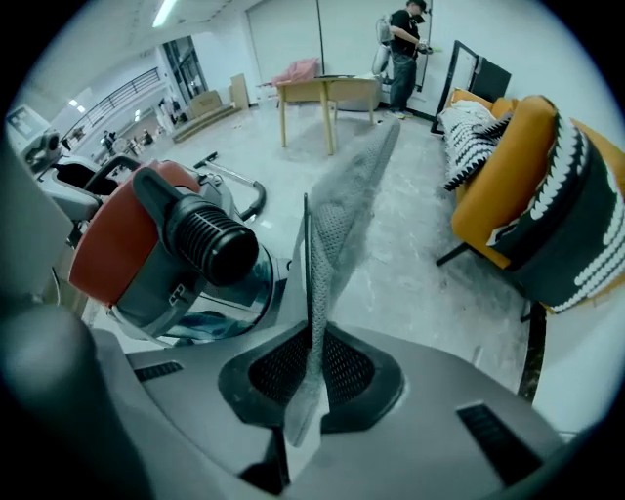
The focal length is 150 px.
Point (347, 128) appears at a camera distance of 1102 millimeters.
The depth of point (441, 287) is 399 millimeters.
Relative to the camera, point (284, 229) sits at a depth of 579 millimeters.
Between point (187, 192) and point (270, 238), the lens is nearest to point (187, 192).
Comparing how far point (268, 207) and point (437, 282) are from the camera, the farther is point (268, 207).
